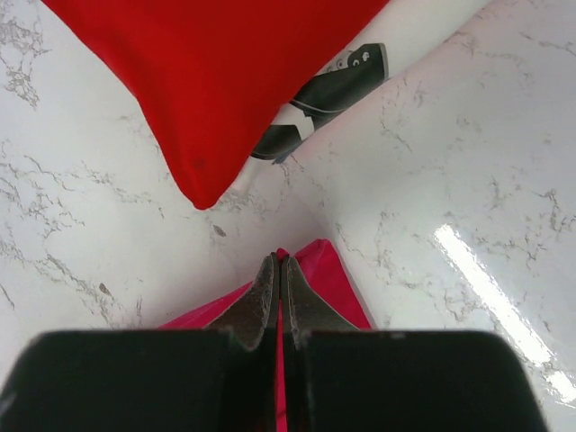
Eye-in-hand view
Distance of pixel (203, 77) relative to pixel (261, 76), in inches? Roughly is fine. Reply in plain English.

The distance is about 1 in.

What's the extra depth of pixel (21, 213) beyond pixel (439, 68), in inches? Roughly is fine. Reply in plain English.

Pixel (21, 213) sits 5 in further back.

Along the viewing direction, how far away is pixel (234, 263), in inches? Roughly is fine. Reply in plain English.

Maybe 11 in.

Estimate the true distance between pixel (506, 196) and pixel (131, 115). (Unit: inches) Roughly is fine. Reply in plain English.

About 11 in, straight-line.

